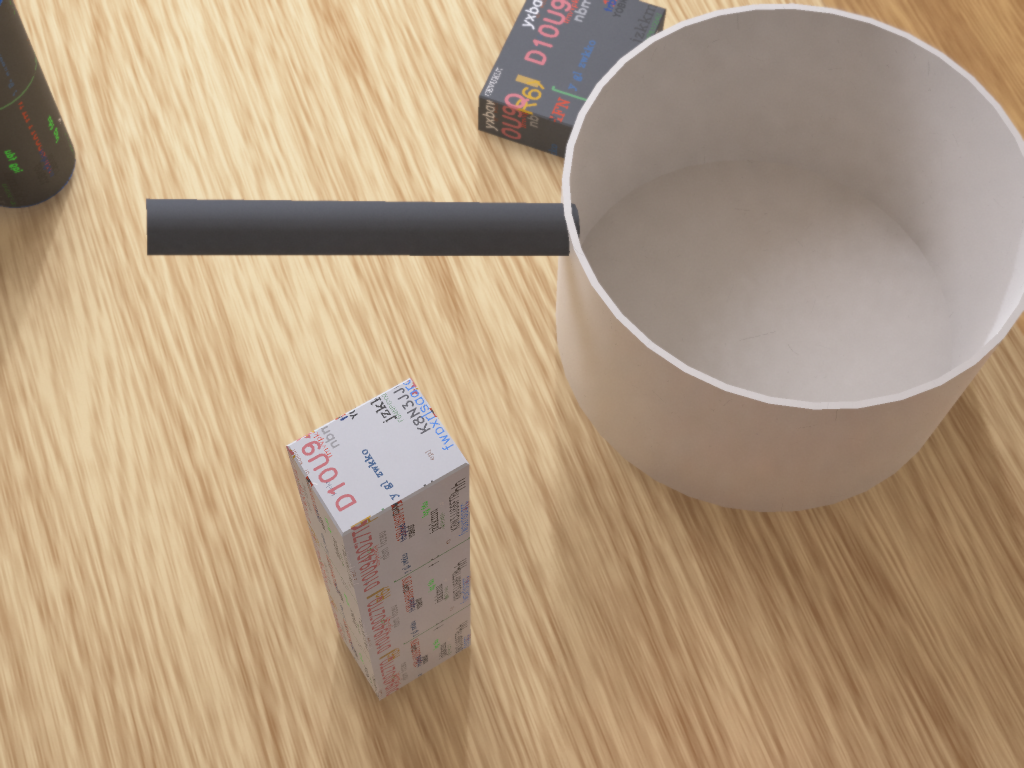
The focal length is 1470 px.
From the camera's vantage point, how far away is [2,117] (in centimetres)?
66.6

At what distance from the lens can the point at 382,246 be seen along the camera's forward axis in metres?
0.584

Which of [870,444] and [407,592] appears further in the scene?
[870,444]

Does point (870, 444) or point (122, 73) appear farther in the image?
point (122, 73)

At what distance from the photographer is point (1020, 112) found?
6.027 feet

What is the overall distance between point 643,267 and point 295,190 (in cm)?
17.9

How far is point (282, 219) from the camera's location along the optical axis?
0.571 metres

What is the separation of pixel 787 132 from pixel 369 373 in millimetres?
238

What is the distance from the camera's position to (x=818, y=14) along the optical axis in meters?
0.652

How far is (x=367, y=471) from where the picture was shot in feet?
1.496

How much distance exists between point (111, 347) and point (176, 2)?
0.691ft

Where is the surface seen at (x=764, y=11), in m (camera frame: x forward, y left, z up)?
(0.651, -0.112, 0.165)

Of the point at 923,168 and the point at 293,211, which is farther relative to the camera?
the point at 923,168

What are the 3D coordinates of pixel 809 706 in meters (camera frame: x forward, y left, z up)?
(0.628, -0.127, -0.138)

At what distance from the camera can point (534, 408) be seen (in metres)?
0.688

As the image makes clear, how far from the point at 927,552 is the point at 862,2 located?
1.401 meters

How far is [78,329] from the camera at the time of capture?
0.701m
